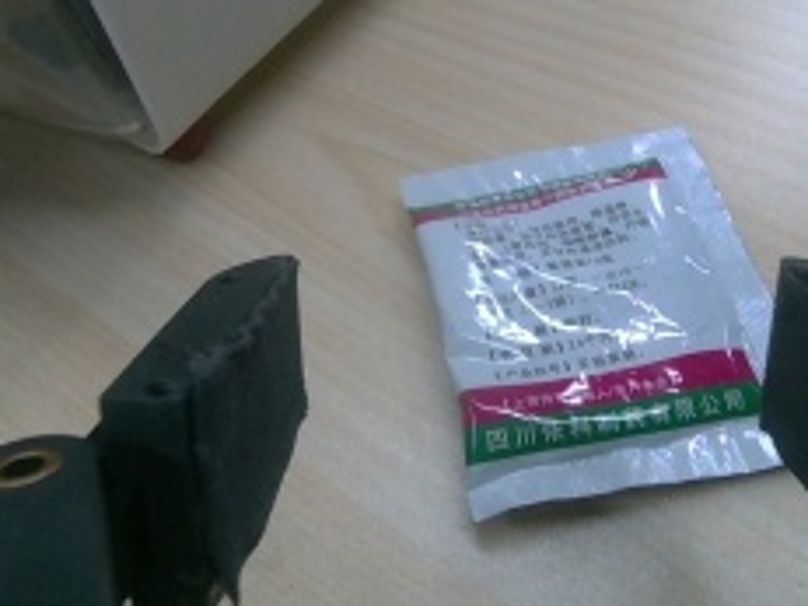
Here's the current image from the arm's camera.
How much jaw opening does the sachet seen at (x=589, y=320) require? 67 millimetres.
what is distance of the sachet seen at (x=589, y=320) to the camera 150 millimetres.
